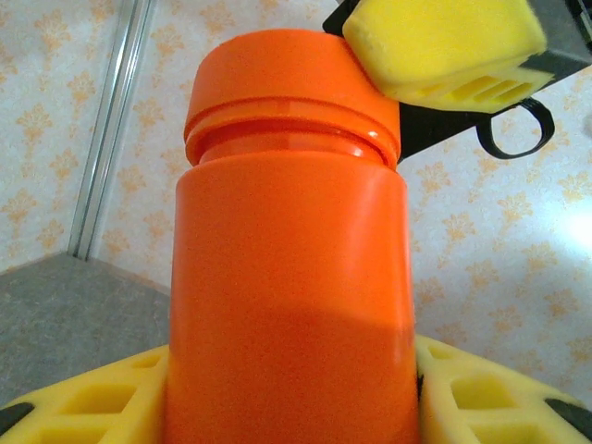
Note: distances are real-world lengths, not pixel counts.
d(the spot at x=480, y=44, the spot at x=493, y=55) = 3mm
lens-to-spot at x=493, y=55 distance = 71mm
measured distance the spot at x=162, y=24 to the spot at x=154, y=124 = 163mm
